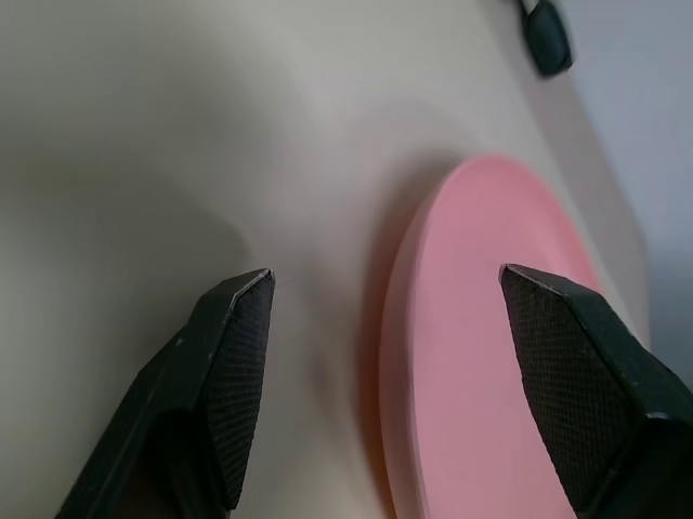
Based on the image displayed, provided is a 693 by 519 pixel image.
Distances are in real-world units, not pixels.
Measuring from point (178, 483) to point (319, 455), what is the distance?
0.175ft

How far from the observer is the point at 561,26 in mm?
359

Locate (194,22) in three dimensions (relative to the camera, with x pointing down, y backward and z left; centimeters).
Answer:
(-6.4, -11.4, 4.0)

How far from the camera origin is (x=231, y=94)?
117 mm

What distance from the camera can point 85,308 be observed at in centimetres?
7.8

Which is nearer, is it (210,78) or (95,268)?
(95,268)

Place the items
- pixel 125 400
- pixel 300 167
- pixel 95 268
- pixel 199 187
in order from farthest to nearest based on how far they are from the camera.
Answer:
pixel 300 167, pixel 199 187, pixel 95 268, pixel 125 400

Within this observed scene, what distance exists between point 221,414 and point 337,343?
6.0cm

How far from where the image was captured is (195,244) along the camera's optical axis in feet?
0.319

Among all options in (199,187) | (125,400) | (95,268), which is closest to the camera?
(125,400)

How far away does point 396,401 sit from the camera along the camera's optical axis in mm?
119

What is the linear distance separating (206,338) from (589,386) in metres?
0.061

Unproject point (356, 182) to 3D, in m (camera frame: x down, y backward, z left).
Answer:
(-0.027, -0.151, -0.005)

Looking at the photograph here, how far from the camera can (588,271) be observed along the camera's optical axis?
0.260m

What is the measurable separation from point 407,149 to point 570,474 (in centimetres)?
14.0

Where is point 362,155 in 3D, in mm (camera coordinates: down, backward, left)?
(-39, -158, -8)

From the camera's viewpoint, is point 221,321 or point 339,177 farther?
point 339,177

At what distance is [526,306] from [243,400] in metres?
0.060

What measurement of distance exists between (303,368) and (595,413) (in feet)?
0.221

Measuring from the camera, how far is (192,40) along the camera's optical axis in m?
0.112

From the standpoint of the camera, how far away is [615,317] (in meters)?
0.070

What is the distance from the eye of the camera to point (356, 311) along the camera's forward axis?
0.132 m

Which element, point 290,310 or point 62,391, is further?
point 290,310
